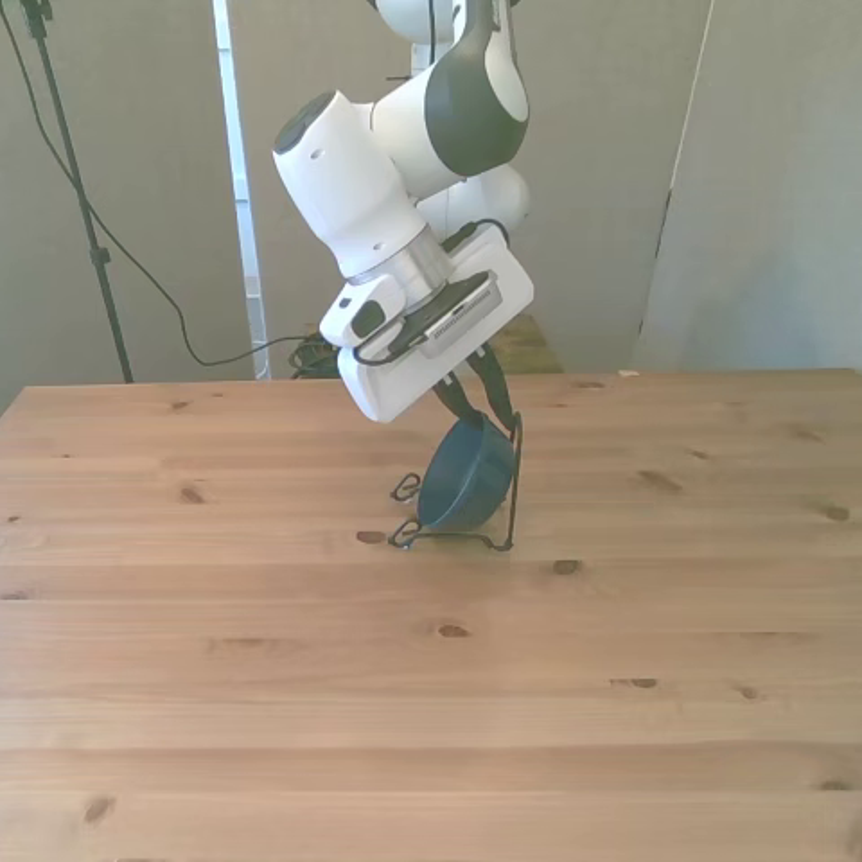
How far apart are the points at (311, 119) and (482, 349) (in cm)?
25.5
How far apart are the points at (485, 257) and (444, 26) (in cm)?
25.6
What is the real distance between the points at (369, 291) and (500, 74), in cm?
19.5
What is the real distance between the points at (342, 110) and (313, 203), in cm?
7.4
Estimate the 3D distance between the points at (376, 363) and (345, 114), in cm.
20.5
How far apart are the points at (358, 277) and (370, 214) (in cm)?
5.5
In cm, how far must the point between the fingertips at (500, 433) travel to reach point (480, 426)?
3.3
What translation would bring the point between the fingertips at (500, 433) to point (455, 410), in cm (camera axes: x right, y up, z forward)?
-5.0, 2.2, -3.2
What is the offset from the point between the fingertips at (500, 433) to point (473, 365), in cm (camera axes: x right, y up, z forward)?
-3.3, 6.5, -3.2
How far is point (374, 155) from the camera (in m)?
0.565
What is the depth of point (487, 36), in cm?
57.0
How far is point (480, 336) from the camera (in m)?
0.653
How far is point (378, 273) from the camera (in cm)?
59.0
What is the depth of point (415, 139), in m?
0.582
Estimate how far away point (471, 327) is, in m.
0.647
